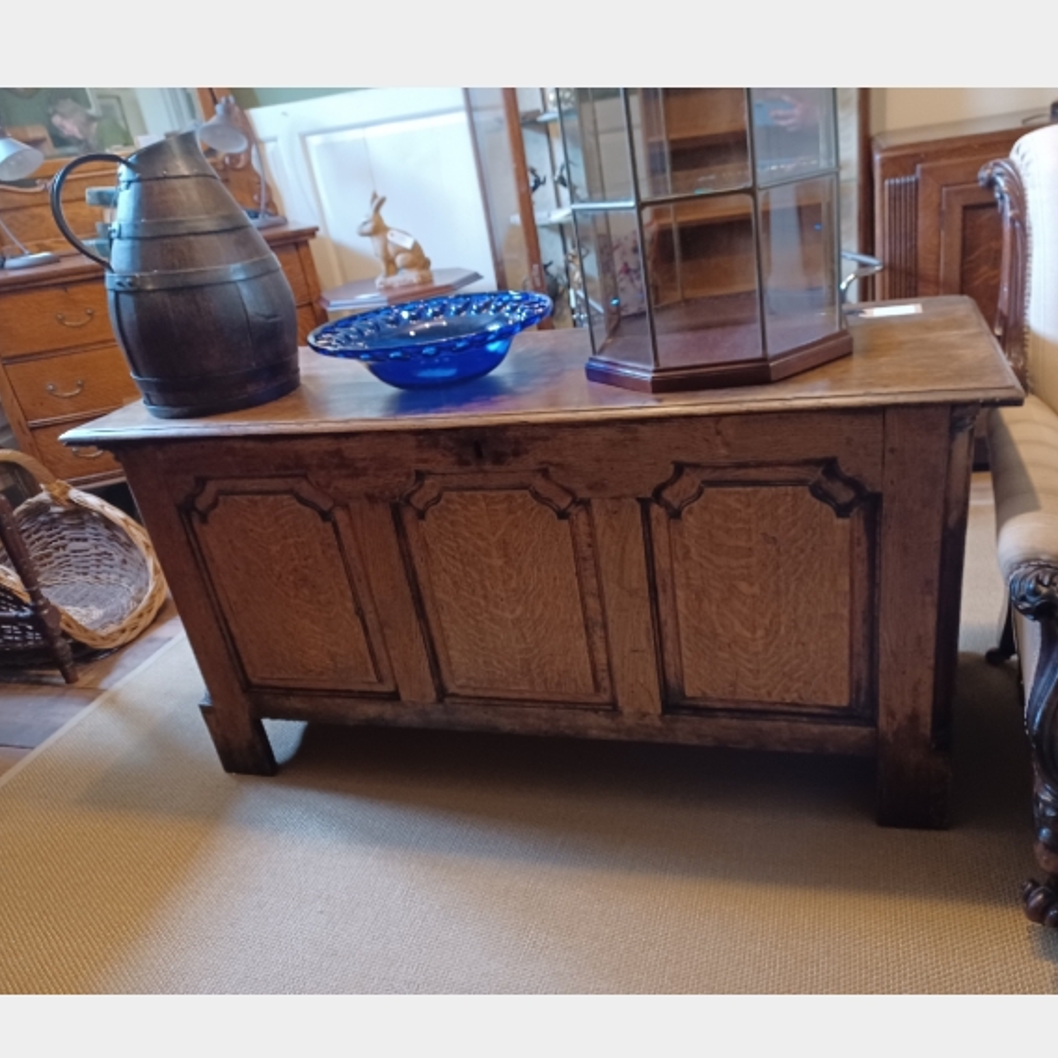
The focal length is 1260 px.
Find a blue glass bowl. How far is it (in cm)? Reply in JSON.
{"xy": [433, 338], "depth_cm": 194.6}
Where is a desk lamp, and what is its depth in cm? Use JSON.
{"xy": [239, 144], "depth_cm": 253.0}
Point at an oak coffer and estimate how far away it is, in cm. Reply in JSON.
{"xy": [585, 552], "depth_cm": 176.3}
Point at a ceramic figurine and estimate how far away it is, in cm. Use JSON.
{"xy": [395, 252], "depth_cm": 283.4}
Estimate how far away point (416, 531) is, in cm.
181.8
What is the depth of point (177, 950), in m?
1.784
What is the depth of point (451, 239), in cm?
323.7
